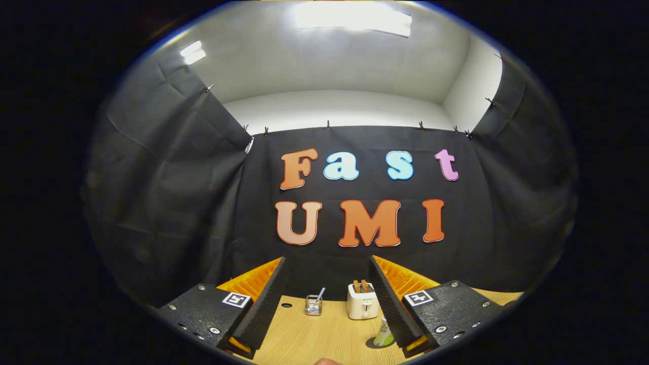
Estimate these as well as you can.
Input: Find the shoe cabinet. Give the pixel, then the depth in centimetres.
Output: not in the image
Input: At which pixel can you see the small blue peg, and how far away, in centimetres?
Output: not in view
